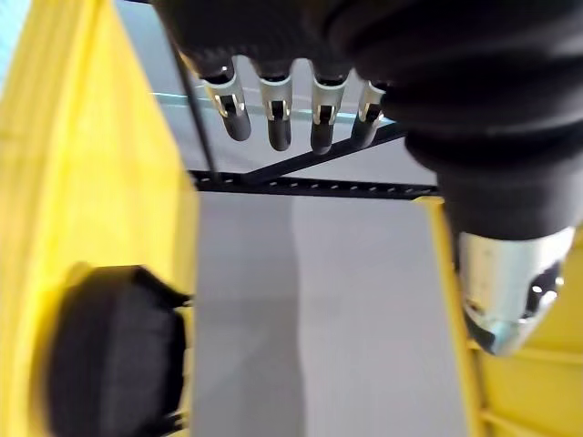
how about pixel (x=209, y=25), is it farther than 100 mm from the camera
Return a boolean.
false
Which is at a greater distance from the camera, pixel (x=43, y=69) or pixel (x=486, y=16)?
pixel (x=43, y=69)
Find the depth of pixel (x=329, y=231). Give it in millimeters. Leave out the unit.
767
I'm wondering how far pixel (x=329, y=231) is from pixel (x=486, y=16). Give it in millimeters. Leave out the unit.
730
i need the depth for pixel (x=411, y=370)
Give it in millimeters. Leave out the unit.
714
